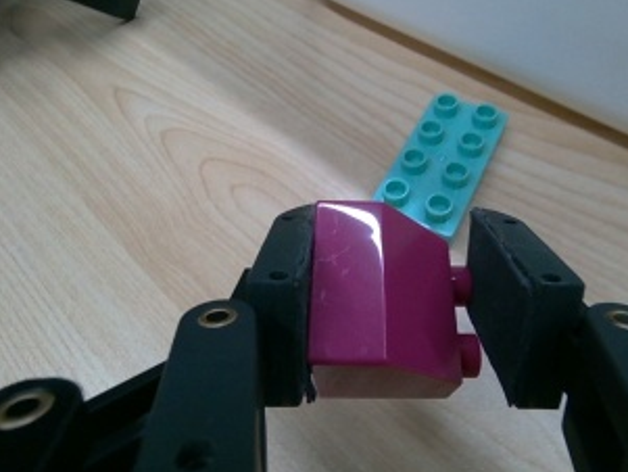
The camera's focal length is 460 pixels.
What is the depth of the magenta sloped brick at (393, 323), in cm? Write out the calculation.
Physical size ≈ 3.8 cm
Edges: (393, 209), (393, 397)
Size in pixels = 397 - 209 = 188 px
Depth = focal length · physical size / size in pixels = 460 · 3.8 / 188 = 9.3 cm
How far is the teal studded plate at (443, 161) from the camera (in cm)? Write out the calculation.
Physical size ≈ 3.1 cm
Edges: (409, 138), (480, 178)
Size in pixels = √((480 - 409)² + (178 - 138)²) = 81 px
Depth = focal length · physical size / size in pixels = 460 · 3.1 / 81 = 17.6 cm
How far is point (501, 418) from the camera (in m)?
0.128
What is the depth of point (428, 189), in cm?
16.3
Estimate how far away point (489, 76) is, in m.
0.207
